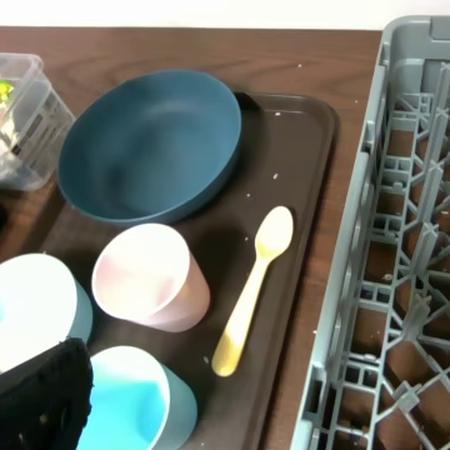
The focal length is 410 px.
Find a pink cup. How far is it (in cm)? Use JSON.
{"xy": [149, 281], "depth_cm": 34.1}
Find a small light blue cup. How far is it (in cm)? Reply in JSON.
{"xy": [29, 288], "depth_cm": 37.8}
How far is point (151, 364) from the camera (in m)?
0.271
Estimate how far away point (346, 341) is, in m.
0.312
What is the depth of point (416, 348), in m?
0.316
